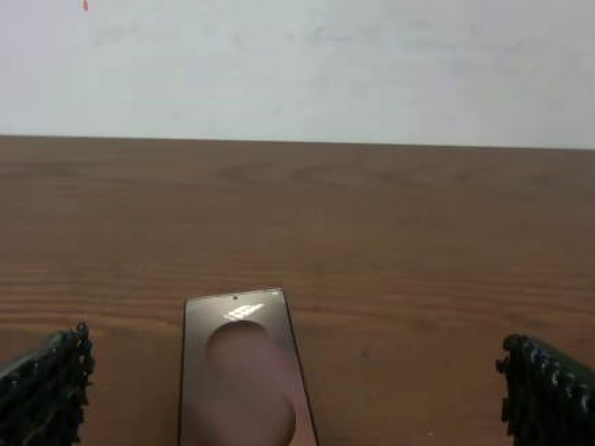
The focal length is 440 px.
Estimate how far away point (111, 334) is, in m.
0.307
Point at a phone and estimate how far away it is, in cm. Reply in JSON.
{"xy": [245, 403], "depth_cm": 25.9}
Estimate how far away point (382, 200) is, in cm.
49.7
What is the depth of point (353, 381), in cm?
28.7
